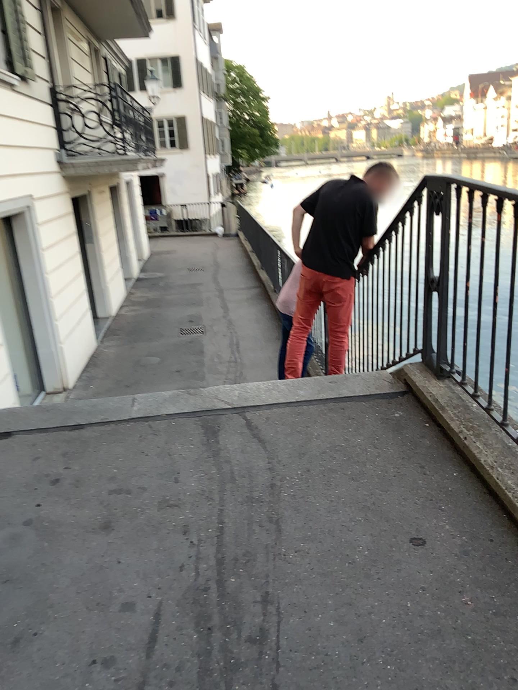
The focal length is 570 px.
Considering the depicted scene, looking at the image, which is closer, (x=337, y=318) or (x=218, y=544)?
(x=218, y=544)

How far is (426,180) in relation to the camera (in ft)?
8.89

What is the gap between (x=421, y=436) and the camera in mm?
2688

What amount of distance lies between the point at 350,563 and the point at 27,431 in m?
1.88

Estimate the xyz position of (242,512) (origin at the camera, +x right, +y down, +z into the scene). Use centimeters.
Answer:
(-7, 67, 225)

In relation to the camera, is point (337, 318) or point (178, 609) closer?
point (178, 609)

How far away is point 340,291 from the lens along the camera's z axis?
13.3 ft

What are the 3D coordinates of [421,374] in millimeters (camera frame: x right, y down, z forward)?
(852, 168, 3031)

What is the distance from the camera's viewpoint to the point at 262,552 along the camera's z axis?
203 centimetres

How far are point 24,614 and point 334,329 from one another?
111 inches

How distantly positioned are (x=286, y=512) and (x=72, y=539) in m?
0.81

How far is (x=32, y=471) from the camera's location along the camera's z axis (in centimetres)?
262

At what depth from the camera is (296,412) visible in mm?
3000

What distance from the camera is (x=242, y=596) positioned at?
1853mm

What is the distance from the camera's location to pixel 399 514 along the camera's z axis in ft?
7.17

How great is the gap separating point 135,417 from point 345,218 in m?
1.93

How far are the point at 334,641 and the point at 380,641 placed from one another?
133mm

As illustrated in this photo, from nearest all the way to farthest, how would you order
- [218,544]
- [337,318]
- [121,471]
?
[218,544]
[121,471]
[337,318]

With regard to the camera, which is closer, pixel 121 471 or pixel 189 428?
pixel 121 471

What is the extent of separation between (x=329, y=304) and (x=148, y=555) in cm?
247

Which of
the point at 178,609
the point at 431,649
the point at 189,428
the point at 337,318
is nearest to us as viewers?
the point at 431,649

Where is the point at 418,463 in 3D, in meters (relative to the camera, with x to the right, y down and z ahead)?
(0.69, 0.53, 2.49)

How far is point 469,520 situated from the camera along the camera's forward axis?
214 cm
